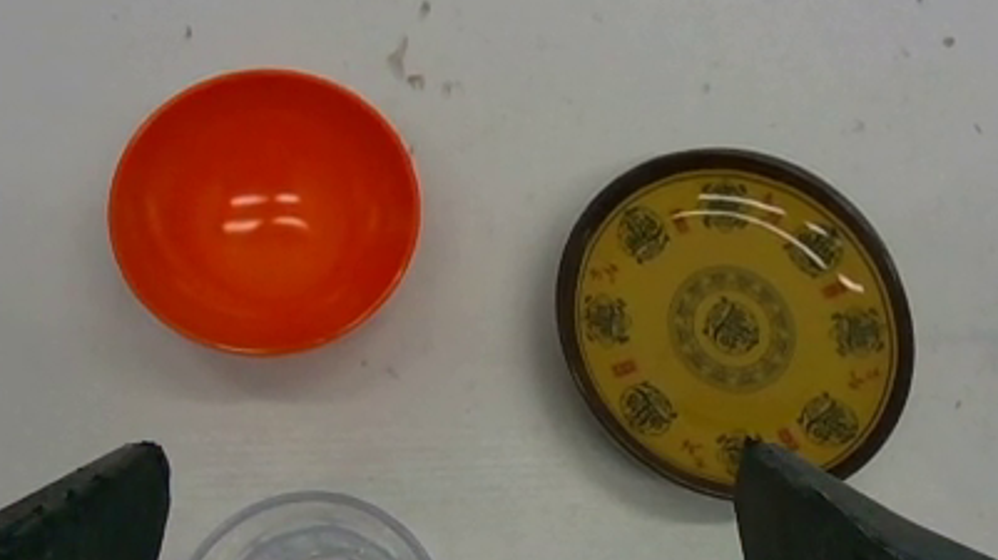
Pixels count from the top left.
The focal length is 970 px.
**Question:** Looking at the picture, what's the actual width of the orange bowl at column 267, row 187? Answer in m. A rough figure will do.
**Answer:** 0.11m

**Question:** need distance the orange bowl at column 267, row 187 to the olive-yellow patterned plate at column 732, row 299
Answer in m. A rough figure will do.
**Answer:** 0.20m

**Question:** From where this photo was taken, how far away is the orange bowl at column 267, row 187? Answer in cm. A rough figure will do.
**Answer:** 38cm

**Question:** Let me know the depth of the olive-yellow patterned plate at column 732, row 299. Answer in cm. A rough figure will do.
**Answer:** 41cm

